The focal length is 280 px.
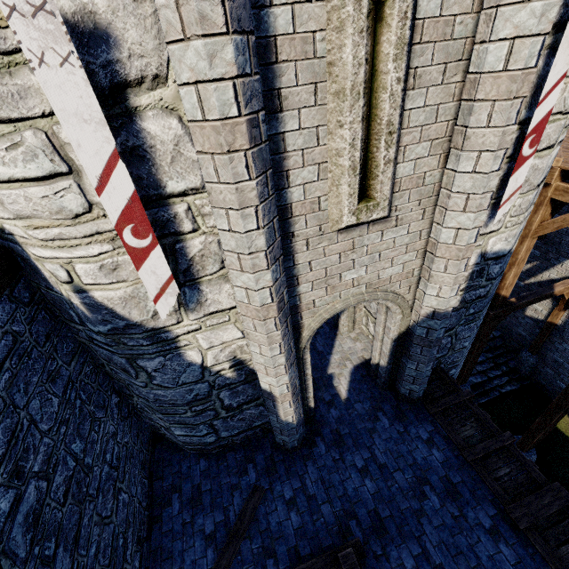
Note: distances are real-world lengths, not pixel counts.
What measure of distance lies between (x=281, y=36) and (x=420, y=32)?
1423mm

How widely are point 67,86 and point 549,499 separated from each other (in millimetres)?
8402

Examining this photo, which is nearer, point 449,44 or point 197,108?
point 197,108

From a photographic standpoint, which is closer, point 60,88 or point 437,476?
point 60,88

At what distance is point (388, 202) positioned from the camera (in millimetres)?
3631

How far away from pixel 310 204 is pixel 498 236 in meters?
3.77

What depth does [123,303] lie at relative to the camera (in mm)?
3469

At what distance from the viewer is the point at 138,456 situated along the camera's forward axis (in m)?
5.59

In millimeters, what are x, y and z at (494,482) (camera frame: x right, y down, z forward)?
(3793, 3569, 5133)

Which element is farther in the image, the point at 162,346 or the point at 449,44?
the point at 162,346

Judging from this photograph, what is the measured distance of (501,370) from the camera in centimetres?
1266

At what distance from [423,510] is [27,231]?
707 centimetres

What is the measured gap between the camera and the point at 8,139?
2355mm

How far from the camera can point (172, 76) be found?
7.97ft

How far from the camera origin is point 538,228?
7.07m

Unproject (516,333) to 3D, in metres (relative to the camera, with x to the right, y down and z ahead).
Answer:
(10.26, 2.18, 12.55)

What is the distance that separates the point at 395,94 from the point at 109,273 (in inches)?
142

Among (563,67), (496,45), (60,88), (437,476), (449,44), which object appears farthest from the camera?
(437,476)

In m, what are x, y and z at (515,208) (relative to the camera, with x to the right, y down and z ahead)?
(3.82, -1.26, 4.71)

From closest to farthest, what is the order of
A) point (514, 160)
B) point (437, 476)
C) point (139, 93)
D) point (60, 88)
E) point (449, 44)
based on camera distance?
point (60, 88) → point (139, 93) → point (449, 44) → point (514, 160) → point (437, 476)

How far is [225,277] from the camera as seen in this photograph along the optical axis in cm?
372

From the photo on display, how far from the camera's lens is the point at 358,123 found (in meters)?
2.94

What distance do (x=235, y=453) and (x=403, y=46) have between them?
23.1ft
